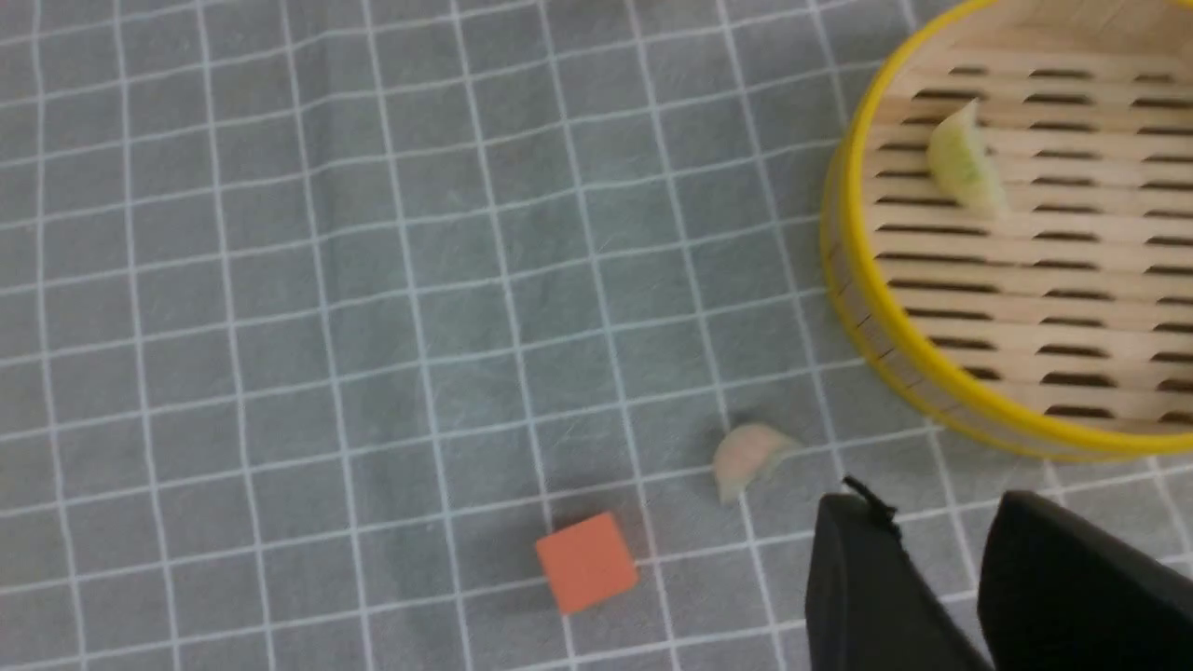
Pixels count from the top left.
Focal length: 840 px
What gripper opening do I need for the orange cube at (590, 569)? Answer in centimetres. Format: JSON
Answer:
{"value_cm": 3.8}
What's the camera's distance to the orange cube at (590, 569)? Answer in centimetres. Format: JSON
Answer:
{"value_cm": 37.4}
